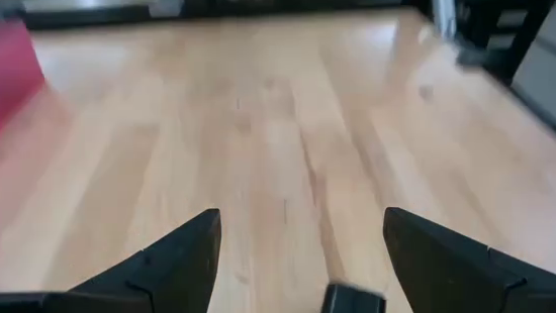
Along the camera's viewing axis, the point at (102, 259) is 8.8 inches out.
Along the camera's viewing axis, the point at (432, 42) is 18.2 inches out.
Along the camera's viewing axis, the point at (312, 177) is 10.9 inches out.
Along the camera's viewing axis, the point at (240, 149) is 12.0 inches out.
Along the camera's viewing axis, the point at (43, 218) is 9.9 inches out.
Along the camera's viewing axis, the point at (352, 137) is 12.4 inches out.
